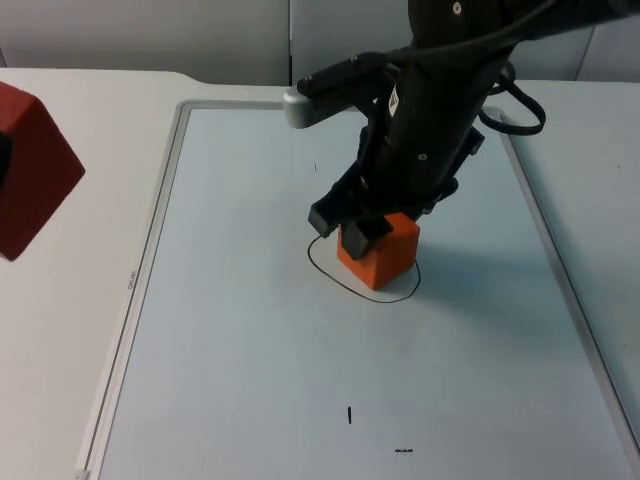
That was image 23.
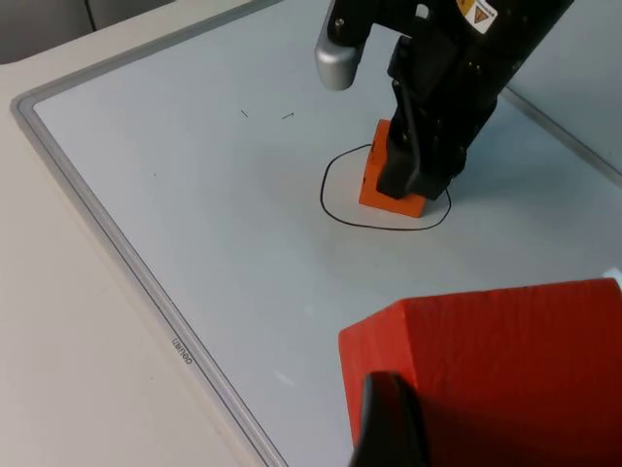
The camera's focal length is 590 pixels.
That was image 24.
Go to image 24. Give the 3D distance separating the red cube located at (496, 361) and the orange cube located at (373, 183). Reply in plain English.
The distance is about 35 cm.
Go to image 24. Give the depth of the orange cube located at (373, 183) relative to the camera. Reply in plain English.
About 45 cm.
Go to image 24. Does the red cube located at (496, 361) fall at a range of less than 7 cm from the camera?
No.
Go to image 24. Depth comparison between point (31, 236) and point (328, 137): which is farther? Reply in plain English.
Point (328, 137) is deeper.
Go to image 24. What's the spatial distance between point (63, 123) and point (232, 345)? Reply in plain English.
About 26 cm, straight-line.
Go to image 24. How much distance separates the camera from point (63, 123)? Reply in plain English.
About 52 cm from the camera.
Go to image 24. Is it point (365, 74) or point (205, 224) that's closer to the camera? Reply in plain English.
The closer one is point (205, 224).
